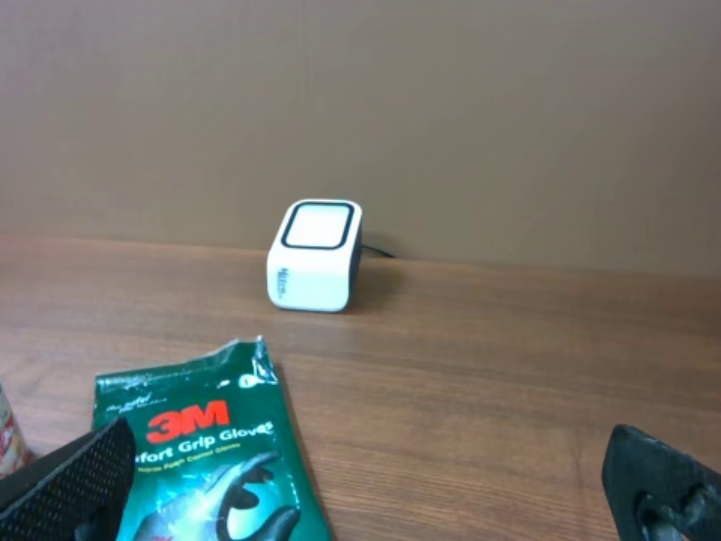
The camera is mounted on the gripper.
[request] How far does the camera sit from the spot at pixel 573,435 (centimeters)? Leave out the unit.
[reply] 34.9
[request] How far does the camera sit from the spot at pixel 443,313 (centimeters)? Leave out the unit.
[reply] 51.1
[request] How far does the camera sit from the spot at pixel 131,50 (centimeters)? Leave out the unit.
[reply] 60.3
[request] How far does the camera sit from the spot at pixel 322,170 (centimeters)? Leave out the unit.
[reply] 61.6
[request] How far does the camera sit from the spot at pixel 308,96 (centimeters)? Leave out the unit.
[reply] 58.0
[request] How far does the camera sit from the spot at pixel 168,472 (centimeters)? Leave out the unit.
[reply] 30.5
